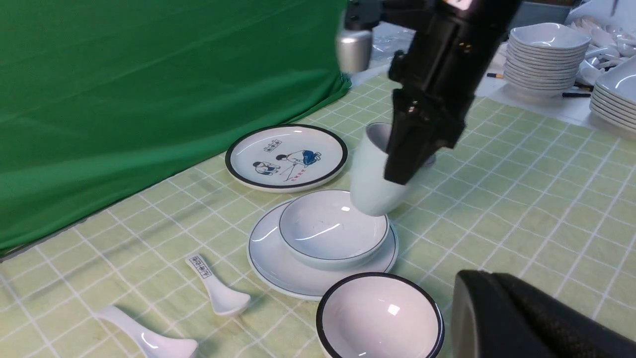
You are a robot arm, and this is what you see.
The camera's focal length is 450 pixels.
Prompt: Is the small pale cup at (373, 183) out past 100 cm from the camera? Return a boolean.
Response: false

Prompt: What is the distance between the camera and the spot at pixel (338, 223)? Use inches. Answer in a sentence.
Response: In camera coordinates, the spot at pixel (338, 223) has a depth of 22.6 in.

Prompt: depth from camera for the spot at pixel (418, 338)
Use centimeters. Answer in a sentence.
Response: The depth of the spot at pixel (418, 338) is 41.0 cm.

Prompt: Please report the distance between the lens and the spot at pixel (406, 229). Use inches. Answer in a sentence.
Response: The spot at pixel (406, 229) sits 22.7 in from the camera.

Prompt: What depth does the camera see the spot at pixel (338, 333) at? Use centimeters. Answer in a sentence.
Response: The z-distance from the camera to the spot at pixel (338, 333) is 41.0 cm.

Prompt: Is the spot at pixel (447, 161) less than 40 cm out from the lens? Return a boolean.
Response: false

